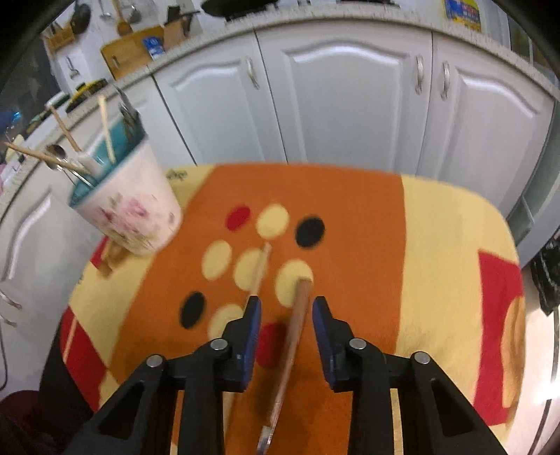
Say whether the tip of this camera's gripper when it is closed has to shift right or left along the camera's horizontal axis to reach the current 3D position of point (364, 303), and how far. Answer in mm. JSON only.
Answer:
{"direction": "right", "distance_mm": 61}

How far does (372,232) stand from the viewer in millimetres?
184

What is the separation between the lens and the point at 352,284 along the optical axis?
0.530 ft

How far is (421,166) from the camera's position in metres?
0.53

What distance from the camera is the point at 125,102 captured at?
5.38 inches

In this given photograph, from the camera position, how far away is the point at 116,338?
0.17 m

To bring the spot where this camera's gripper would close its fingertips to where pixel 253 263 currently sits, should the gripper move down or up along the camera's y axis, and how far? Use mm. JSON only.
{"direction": "up", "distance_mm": 23}

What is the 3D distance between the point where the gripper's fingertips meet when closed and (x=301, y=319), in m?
0.03

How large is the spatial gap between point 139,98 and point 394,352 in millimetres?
927

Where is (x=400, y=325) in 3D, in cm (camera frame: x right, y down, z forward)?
(8.7, 5.6, 13.4)

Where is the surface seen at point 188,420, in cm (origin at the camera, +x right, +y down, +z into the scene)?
(-2.4, 4.4, 3.9)

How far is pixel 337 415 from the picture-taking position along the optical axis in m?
0.11

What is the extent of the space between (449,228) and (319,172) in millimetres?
161

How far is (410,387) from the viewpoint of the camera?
0.06 m

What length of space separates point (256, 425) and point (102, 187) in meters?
0.23

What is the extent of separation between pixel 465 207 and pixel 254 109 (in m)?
0.63

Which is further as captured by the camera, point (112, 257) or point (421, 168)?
point (421, 168)

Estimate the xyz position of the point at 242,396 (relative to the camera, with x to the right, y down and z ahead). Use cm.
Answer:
(-2.9, 10.7, 12.8)

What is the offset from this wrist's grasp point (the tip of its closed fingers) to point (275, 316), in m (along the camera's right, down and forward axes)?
(-0.006, 0.015, 0.031)

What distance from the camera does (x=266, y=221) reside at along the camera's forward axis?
0.712 feet

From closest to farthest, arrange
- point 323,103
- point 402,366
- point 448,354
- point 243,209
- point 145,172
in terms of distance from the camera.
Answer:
point 402,366
point 448,354
point 145,172
point 243,209
point 323,103

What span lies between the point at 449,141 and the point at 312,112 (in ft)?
1.35

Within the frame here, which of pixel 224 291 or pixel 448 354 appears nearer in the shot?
pixel 448 354

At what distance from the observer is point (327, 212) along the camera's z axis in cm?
20.7

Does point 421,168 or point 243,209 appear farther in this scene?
point 421,168

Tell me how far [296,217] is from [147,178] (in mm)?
157

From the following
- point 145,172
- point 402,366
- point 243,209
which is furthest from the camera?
point 243,209
